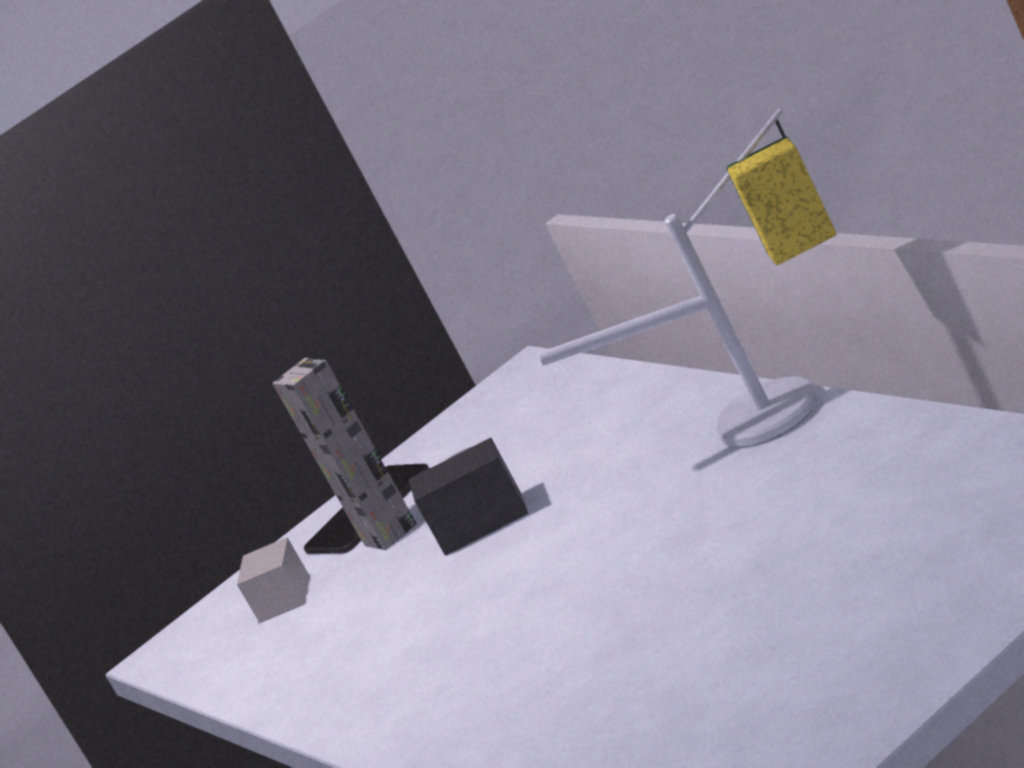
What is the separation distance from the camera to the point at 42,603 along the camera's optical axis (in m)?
3.176

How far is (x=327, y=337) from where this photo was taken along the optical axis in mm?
3342

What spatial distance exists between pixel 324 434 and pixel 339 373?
455 millimetres

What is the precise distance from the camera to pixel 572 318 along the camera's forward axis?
16.714 feet

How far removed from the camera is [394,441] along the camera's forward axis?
340.3 cm

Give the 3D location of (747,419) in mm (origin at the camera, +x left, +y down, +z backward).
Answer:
(-228, 34, -2798)

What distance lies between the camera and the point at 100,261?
3.179 meters

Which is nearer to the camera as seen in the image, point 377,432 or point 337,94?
point 377,432

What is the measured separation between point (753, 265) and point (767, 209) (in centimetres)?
28.0

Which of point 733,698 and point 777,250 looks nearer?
point 733,698

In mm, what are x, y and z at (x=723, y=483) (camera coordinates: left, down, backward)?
(-200, 94, -2735)

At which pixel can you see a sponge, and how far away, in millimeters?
(781, 200), 2702 millimeters

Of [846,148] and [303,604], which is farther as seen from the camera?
[846,148]

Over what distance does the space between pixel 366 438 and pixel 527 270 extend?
249.0 centimetres

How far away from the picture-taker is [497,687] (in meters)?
2.590

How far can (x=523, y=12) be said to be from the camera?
6.923m

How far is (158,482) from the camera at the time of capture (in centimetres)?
324.0

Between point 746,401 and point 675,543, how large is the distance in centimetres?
22.1
